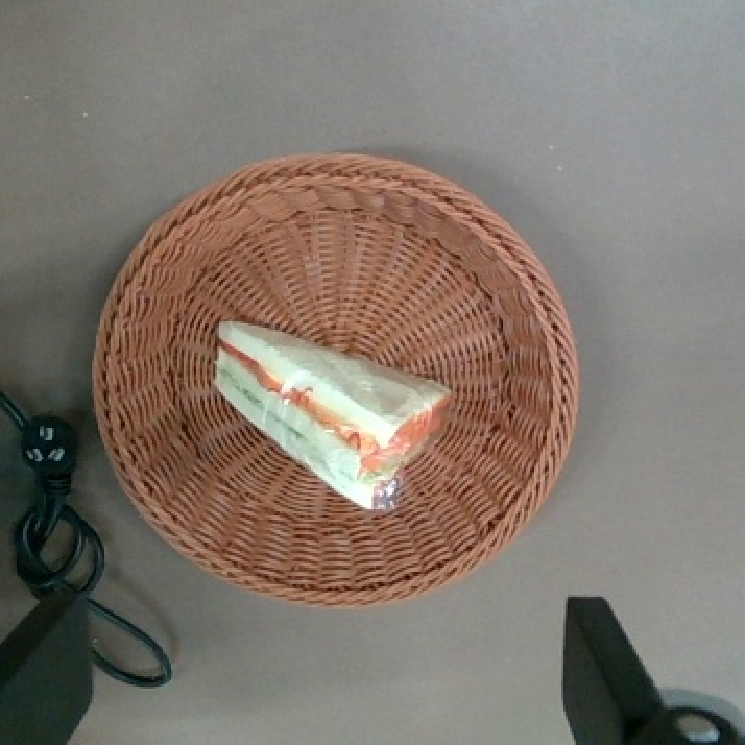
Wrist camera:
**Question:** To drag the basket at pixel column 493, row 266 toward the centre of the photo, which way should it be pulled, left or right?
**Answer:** left

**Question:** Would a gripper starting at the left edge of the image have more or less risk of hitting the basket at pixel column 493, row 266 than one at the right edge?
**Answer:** less

